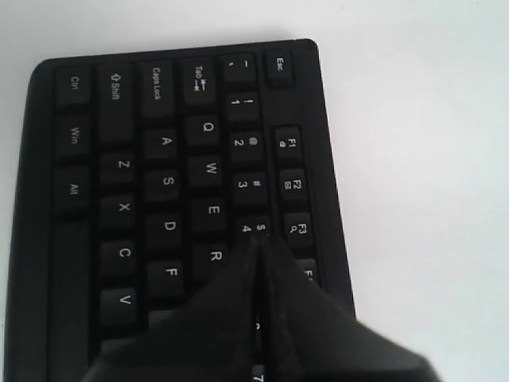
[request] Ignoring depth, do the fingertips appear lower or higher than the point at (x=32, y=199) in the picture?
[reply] The fingertips are lower in the picture.
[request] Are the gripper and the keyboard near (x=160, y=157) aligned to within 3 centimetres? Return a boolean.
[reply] False
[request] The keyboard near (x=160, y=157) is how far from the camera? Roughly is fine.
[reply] Depth: 17 centimetres.
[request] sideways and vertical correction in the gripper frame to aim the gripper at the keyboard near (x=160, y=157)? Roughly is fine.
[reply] You'd move 4 centimetres to the left and 2 centimetres up.
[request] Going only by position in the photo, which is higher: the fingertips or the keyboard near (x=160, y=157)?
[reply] In the photo, the keyboard near (x=160, y=157) appears higher than the fingertips.
